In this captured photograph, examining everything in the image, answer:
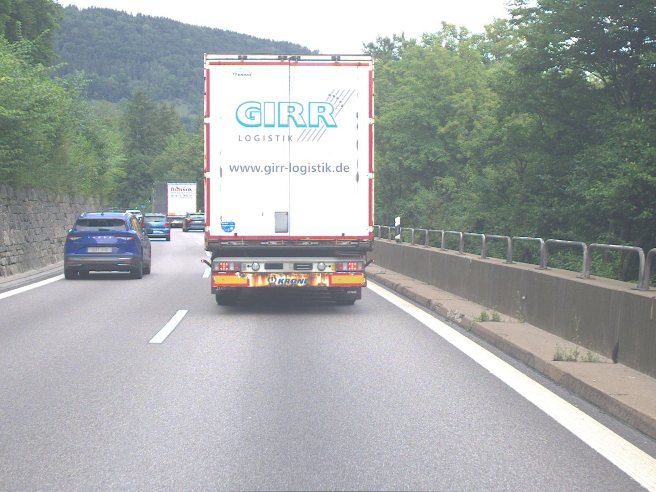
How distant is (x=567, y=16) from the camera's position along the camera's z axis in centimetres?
3350

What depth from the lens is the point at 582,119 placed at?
133 ft

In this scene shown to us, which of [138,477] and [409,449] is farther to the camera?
[409,449]

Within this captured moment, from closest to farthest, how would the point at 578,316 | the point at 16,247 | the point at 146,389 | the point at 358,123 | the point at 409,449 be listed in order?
the point at 409,449 → the point at 146,389 → the point at 578,316 → the point at 358,123 → the point at 16,247

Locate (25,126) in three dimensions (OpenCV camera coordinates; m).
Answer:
(-7.75, -3.03, 35.96)

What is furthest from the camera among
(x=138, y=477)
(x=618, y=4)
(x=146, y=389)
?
(x=618, y=4)

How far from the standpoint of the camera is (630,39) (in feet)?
117

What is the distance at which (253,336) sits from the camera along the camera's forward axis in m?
18.0

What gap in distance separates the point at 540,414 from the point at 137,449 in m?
3.40

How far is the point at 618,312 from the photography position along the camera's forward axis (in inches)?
558

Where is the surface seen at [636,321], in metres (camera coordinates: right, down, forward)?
(2.94, 0.71, 13.37)

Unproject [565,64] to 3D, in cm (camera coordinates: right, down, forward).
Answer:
(647, -492, 3827)

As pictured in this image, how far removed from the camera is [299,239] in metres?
20.4

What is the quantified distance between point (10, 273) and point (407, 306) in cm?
1163

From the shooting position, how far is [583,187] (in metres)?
39.1

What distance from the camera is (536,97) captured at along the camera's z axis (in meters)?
40.7

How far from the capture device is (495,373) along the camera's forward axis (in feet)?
45.6

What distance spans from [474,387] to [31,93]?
24.0 m

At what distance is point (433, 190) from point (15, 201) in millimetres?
33274

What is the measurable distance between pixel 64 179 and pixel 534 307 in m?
28.3

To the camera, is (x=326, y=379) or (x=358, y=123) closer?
(x=326, y=379)

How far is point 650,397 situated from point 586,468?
2.75 meters

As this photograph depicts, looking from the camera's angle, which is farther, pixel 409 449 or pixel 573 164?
pixel 573 164
